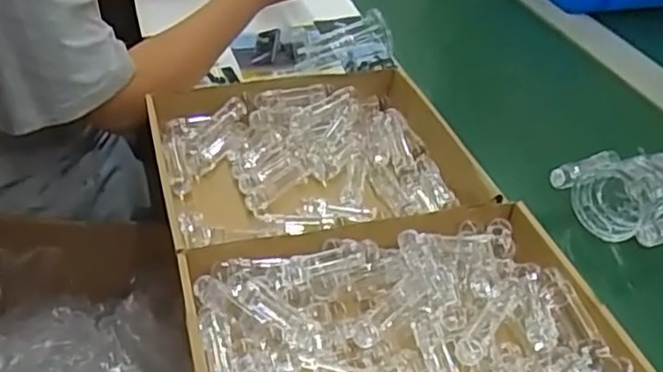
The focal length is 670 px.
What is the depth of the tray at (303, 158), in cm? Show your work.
Edges: (161, 187), (463, 145)
Actual span ~ 32.3 cm
Span in the image = sqrt((463 - 161)**2 + (187 - 145)**2) = 305 px
Distance = focal length * actual span / span in the image = 670 * 32.3 / 305 = 71.0 cm
